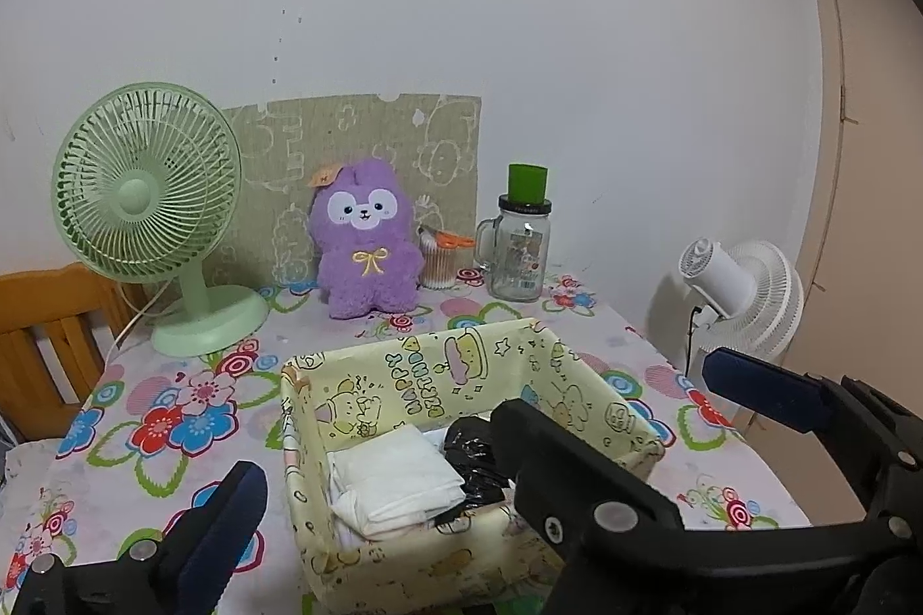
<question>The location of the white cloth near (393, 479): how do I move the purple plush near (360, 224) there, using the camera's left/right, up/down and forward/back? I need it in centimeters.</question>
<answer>right by 6.0 centimeters / down by 24.1 centimeters / back by 24.9 centimeters</answer>
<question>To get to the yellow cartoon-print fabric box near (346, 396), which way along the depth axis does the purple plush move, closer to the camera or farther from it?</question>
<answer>closer</answer>
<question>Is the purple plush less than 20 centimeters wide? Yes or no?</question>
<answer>yes</answer>
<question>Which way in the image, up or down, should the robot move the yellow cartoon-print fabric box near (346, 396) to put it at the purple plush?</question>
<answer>up</answer>
